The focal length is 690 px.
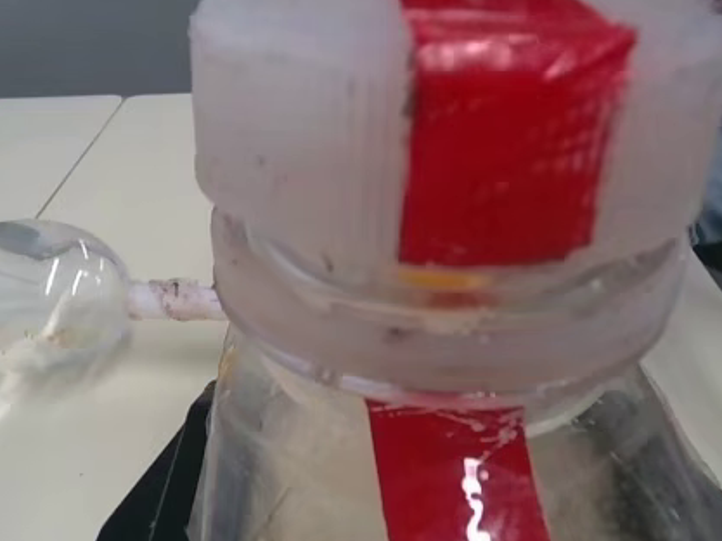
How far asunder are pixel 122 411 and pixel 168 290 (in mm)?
54

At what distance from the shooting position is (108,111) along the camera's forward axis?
57.0 cm

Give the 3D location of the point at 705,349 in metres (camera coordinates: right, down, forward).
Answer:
(0.155, 0.036, 0.306)

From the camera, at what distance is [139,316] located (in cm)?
28.3

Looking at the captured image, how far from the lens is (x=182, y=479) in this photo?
0.219 ft

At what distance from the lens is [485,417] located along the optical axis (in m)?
0.062

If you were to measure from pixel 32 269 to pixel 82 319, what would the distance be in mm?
28

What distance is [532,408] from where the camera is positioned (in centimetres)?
6.3

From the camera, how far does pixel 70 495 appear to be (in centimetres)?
24.2

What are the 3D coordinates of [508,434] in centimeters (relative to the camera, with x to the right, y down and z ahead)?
(1.4, 1.5, 6.2)

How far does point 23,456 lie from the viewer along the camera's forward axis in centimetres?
25.7

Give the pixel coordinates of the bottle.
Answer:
[463, 495]

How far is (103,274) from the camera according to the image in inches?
11.01
